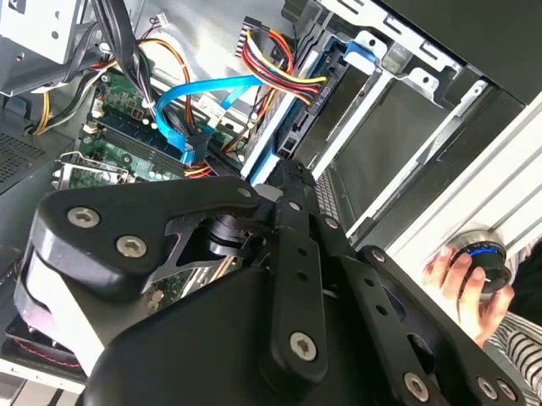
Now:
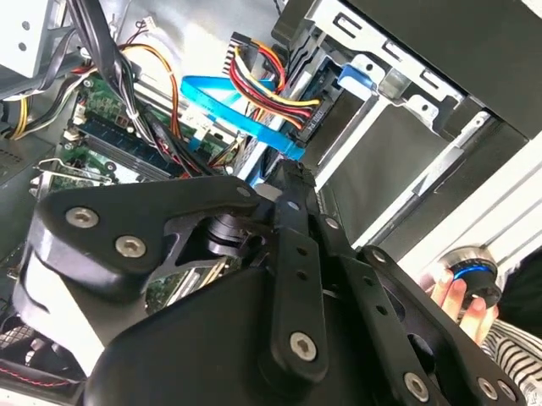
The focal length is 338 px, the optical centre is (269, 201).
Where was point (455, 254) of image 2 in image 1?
[463, 237]
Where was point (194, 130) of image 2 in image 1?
[207, 119]
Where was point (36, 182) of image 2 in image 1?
[58, 174]
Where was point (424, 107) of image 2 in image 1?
[425, 80]
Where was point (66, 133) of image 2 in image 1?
[85, 126]
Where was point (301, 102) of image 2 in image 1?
[309, 80]
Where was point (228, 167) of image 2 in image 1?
[239, 155]
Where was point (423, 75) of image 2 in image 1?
[422, 47]
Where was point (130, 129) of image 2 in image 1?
[146, 121]
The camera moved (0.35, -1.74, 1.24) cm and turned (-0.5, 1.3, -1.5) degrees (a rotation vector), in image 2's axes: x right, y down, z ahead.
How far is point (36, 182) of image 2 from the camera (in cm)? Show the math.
Same point in image 1: (58, 174)
Lens distortion: small
Corrected for the turn = (58, 174) rotated by (0.5, -1.3, 1.5) degrees = (48, 165)
Parallax in y = 165 - 182 = -17 px
Pixels from centre = 165 - 201 = -36 px
Depth = (focal length * move down - pixels from centre * move ahead) / parallax = (338 * (-1.74) - (-36) * 1.24) / (-17) = (-588.12 - (-44.64)) / (-17) = -543.48 / (-17) = 32.0 cm
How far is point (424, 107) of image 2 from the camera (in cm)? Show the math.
Same point in image 1: (425, 80)
Lens distortion: small
Corrected for the turn = (425, 80) rotated by (0.5, -1.3, 1.5) degrees = (419, 82)
Parallax in y = 82 - 107 = -25 px
Pixels from centre = 82 - 201 = -119 px
Depth = (focal length * move down - pixels from centre * move ahead) / parallax = (338 * (-1.74) - (-119) * 1.24) / (-25) = (-588.12 - (-147.56)) / (-25) = -440.56 / (-25) = 17.6 cm
